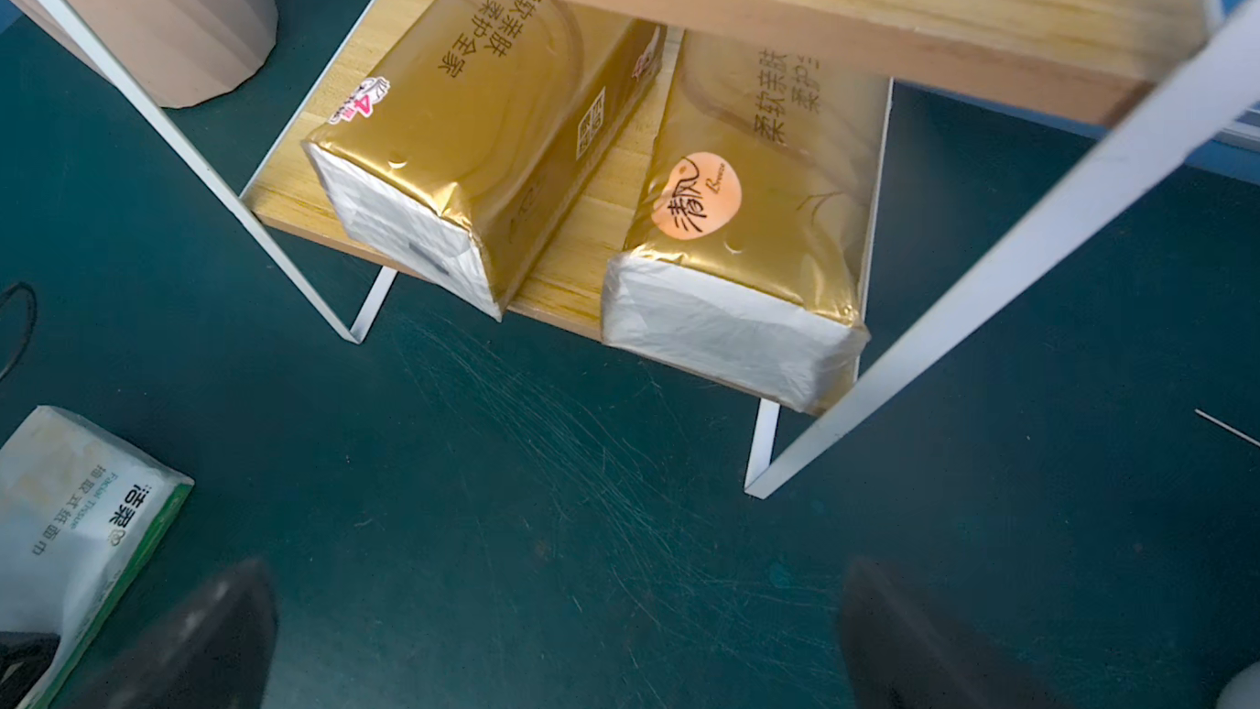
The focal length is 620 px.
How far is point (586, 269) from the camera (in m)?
0.279
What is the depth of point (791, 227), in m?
0.192
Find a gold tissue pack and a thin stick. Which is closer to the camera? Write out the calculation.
Gold tissue pack: at (733, 298), depth ≈ 19.6 cm
Thin stick: at (1234, 431), depth ≈ 39.3 cm
Depths: 19.6 < 39.3
Answer: gold tissue pack
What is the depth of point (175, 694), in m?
0.072
